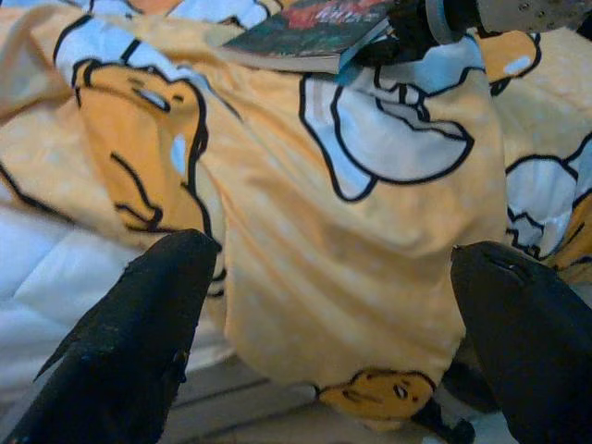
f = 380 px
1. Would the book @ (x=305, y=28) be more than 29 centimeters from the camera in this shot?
Yes.
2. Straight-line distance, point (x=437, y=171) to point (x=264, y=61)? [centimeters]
It's about 21.0 centimeters.
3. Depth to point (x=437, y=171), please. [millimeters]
Approximately 327 millimeters.
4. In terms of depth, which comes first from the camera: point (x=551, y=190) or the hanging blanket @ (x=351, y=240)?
Closer: the hanging blanket @ (x=351, y=240)
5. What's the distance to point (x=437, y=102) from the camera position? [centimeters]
It's about 35.9 centimeters away.
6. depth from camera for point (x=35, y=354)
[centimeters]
Approximately 33.4 centimeters.
